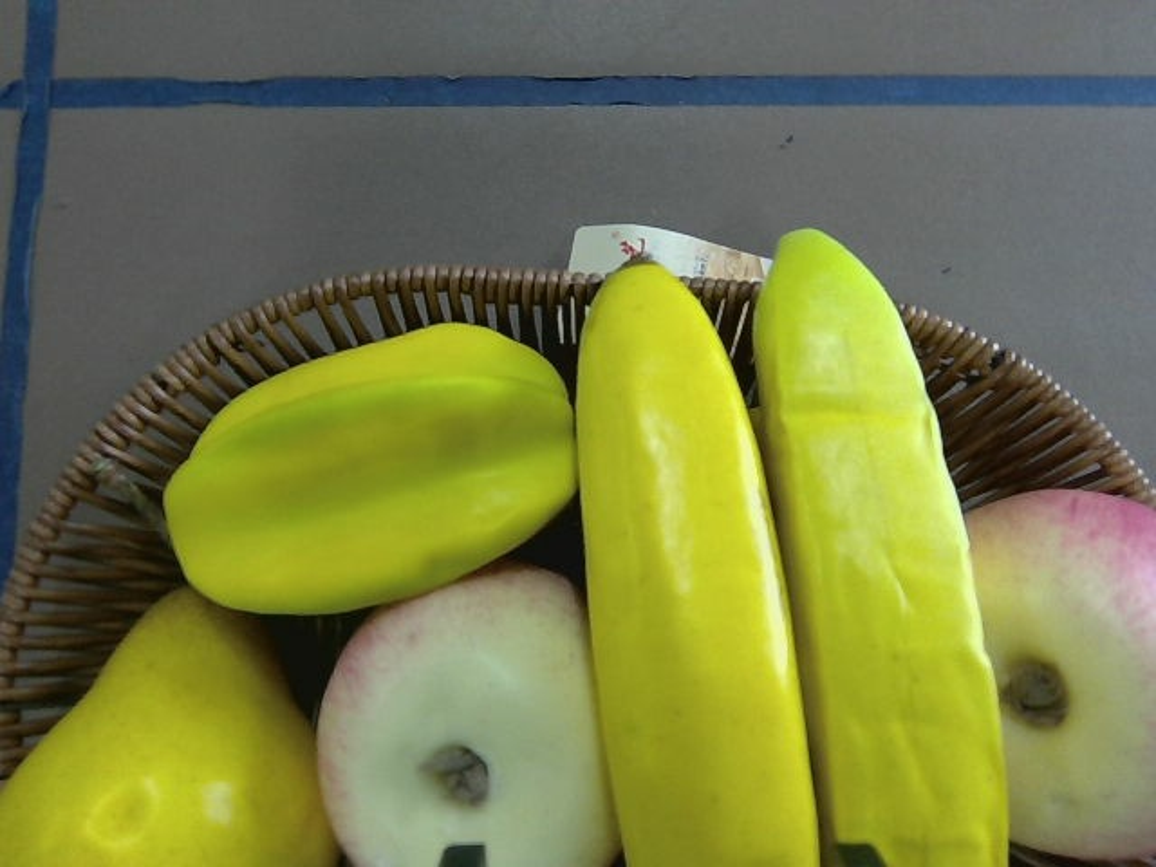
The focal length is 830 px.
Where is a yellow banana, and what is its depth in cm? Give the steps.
Location: (900, 696)
Opposite edges: (783, 565), (966, 538)
Apparent size = sqrt((966 - 783)^2 + (565 - 538)^2) = 185 px
Real size ≈ 3.4 cm
Distance from the camera = focal length * real size / apparent size = 830 * 3.4 / 185 = 15.3 cm
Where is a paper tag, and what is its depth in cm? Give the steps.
Location: (600, 248)
Opposite edges: (572, 247), (756, 255)
Apparent size = sqrt((756 - 572)^2 + (255 - 247)^2) = 184 px
Real size ≈ 5.8 cm
Distance from the camera = focal length * real size / apparent size = 830 * 5.8 / 184 = 26.2 cm
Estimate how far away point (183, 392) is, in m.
0.217
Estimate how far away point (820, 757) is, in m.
0.151
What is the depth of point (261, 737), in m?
0.184
